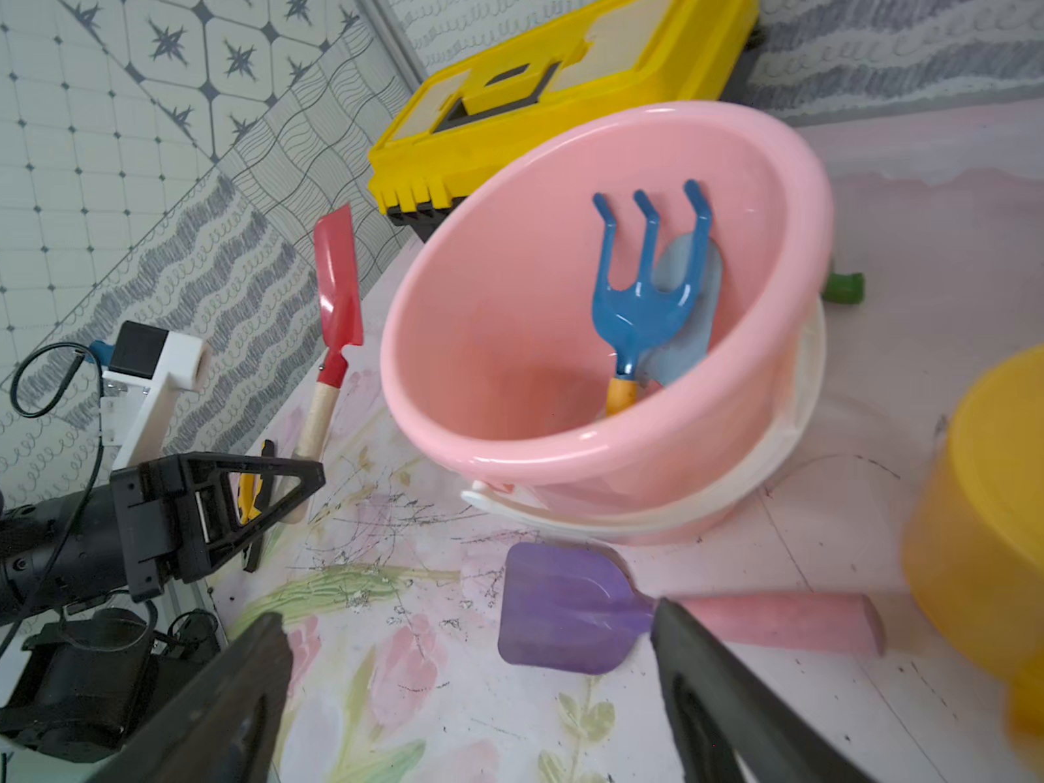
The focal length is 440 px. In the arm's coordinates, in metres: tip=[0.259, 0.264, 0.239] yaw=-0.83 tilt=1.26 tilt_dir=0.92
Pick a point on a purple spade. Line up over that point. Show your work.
Purple spade: pixel (569, 607)
Spot straight below the gripper: (668, 747)
Gap right in the image ≈ -0.042 m
Gap up in the image ≈ 0.071 m
Image right, in the arm's axes = (cos(yaw), sin(yaw)) = (cos(-0.83), sin(-0.83)) = (0.675, -0.738)
Image up, in the arm's axes = (-sin(yaw), cos(yaw)) = (0.738, 0.675)
Move = gap right × image right + gap up × image up = -0.042 × (0.675, -0.738) + 0.071 × (0.738, 0.675) = (0.024, 0.079) m
Target = tip + move = (0.259, 0.264) + (0.024, 0.079) = (0.283, 0.343) m
Length of the move = √(0.024² + 0.079²) = 0.083 m
Lined up already (within 0.02 m)? 0.083 ≥ 0.02, so no
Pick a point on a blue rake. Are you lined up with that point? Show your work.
Blue rake: pixel (638, 298)
Spot straight below the gripper: (668, 747)
Gap right in the image ≈ 0.061 m (as if seen from straight overhead; perspective puts the point's pixel left of the landing spot)
Gap up in the image ≈ 0.200 m
Image right, in the arm's axes = (cos(yaw), sin(yaw)) = (cos(-0.83), sin(-0.83)) = (0.675, -0.738)
Image up, in the arm's axes = (-sin(yaw), cos(yaw)) = (0.738, 0.675)
Move = gap right × image right + gap up × image up = 0.061 × (0.675, -0.738) + 0.200 × (0.738, 0.675) = (0.189, 0.090) m
Target = tip + move = (0.259, 0.264) + (0.189, 0.090) = (0.448, 0.354) m
Length of the move = √(0.189² + 0.090²) = 0.209 m
Lined up (within 0.02 m)? 0.209 ≥ 0.02, so no
